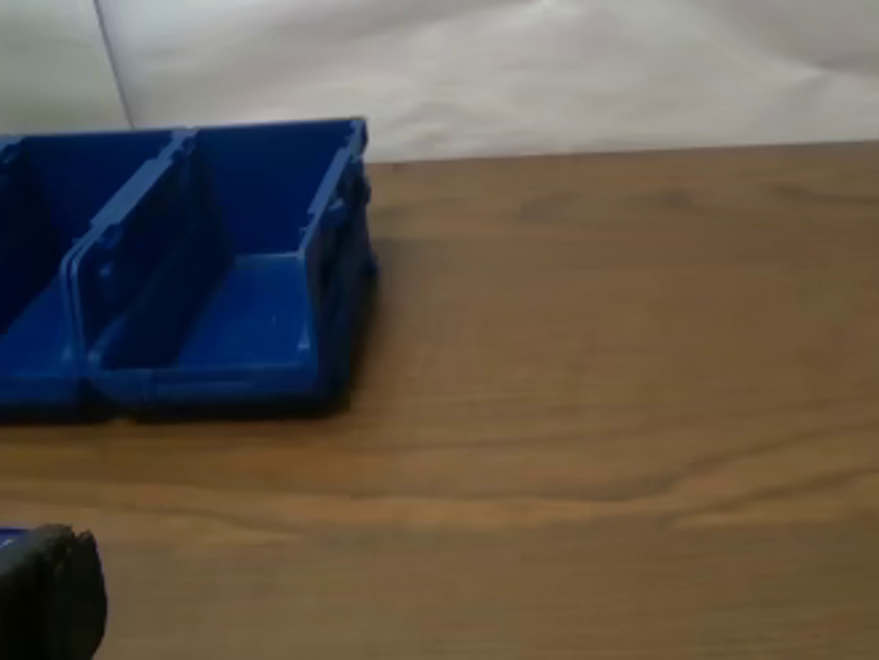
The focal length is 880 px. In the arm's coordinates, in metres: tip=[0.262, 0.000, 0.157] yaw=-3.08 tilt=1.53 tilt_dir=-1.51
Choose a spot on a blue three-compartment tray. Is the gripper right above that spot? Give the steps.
Blue three-compartment tray: at (121, 268)
Going straight down, the gripper lands: below the image
Error right in the image ≈ -0.179 m
Error up in the image ≈ 0.246 m
Image right, in the arm's axes = (cos(yaw), sin(yaw)) = (cos(-3.08), sin(-3.08)) = (-0.998, -0.062)
Image up, in the arm's axes = (-sin(yaw), cos(yaw)) = (0.062, -0.998)
Move = error right × image right + error up × image up = -0.179 × (-0.998, -0.062) + 0.246 × (0.062, -0.998) = (0.194, -0.234) m
Goal = tip + move = (0.262, 0.000) + (0.194, -0.234) = (0.456, -0.234) m
Distance to move = √(0.194² + (-0.234)²) = 0.304 m
Lined up (within 0.02 m)? 0.304 ≥ 0.02, so no
